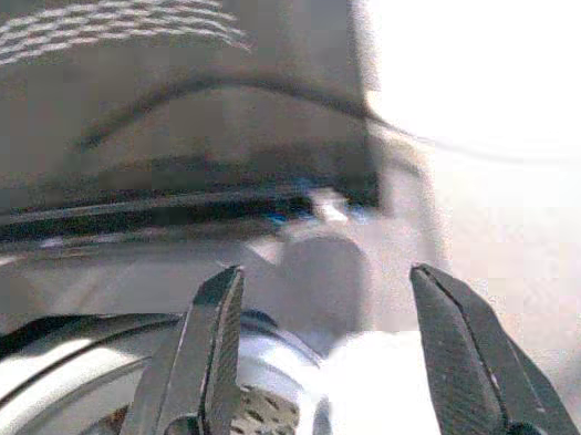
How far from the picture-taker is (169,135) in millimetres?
326

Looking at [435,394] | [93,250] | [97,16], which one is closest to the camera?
[435,394]

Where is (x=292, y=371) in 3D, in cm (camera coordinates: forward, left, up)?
(35.7, -0.2, -12.3)

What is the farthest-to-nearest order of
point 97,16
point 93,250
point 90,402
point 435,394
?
point 90,402
point 93,250
point 97,16
point 435,394

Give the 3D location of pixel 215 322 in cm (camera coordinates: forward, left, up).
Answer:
(8.5, 1.4, -2.0)

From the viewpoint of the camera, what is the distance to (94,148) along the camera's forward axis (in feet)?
1.13

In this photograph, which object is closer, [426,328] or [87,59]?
[426,328]

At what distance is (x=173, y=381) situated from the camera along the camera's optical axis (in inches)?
2.90

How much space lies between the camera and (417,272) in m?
0.11

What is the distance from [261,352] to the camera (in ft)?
1.23

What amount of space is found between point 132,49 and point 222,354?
0.875 feet

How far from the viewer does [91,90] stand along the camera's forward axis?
0.32 m

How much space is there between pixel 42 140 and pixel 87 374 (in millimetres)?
242

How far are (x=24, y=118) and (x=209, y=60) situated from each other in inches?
6.30

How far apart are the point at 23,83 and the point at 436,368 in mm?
342

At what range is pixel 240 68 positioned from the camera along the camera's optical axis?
0.29m

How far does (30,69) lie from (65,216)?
115 mm

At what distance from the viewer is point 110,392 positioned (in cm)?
46.2

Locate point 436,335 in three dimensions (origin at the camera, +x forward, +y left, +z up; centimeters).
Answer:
(9.3, -3.0, -2.4)

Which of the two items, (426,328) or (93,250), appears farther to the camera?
(93,250)

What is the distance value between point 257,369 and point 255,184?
0.576 ft

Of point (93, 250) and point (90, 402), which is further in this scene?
point (90, 402)

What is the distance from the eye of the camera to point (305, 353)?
34.9 cm
